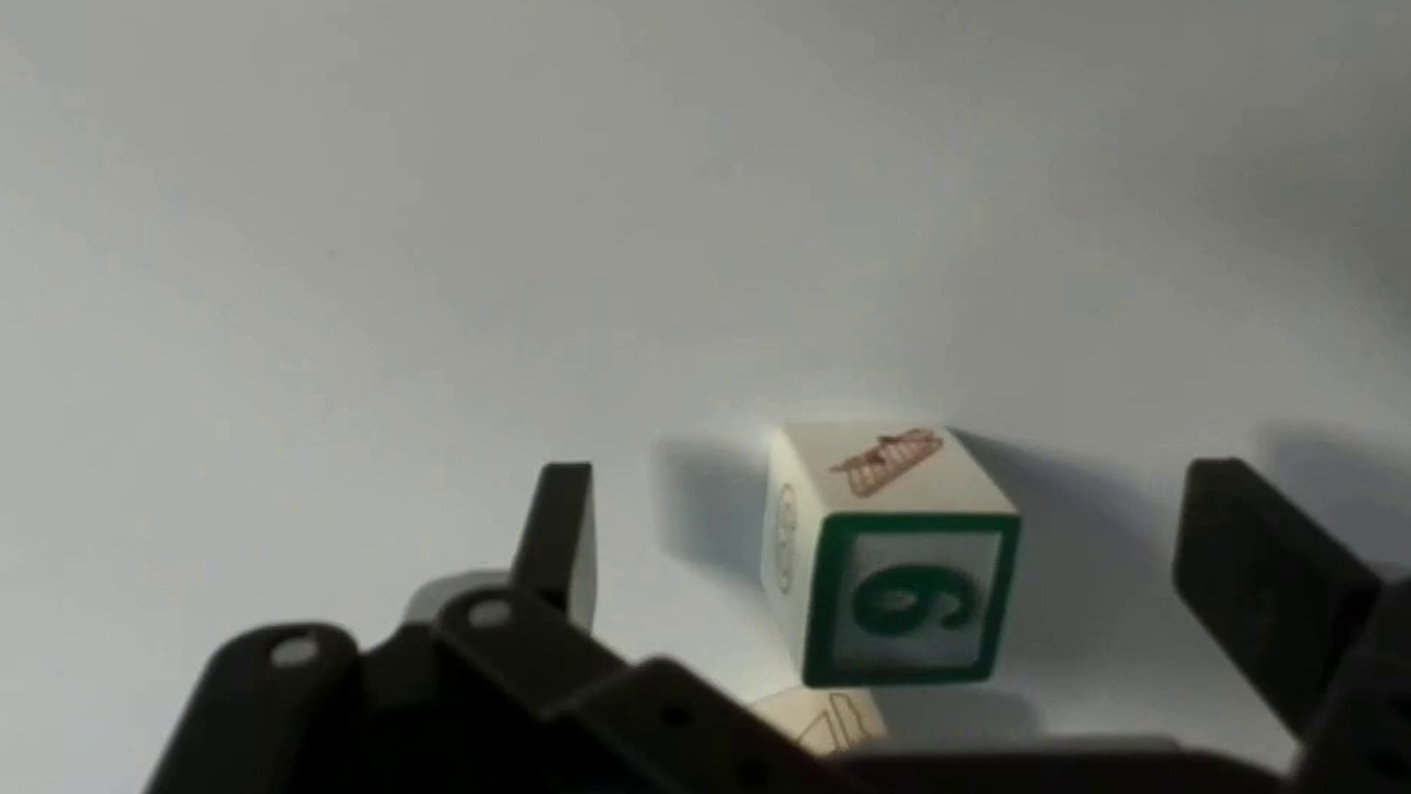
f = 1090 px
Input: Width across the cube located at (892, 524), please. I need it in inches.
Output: 1.6 inches.
